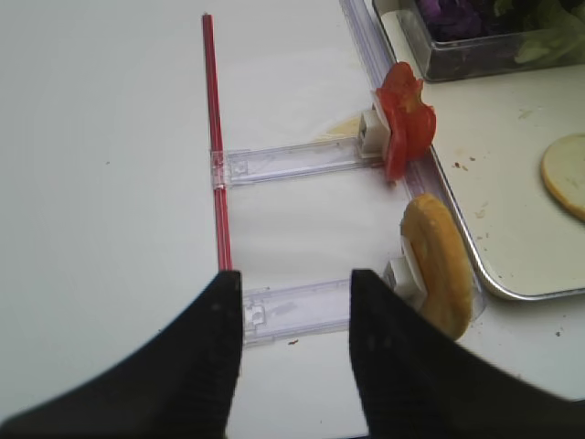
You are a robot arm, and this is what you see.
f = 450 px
(1) From the viewpoint of this shot, is pixel (48, 251) under 200 millimeters away?
Solution: No
(2) From the viewpoint of this shot, is pixel (60, 84) under 200 millimeters away?
Solution: No
(3) From the viewpoint of this shot, is pixel (20, 131) under 770 millimeters away?
Solution: Yes
(4) From the viewpoint of this shot, is pixel (132, 238) under 200 millimeters away?
Solution: No
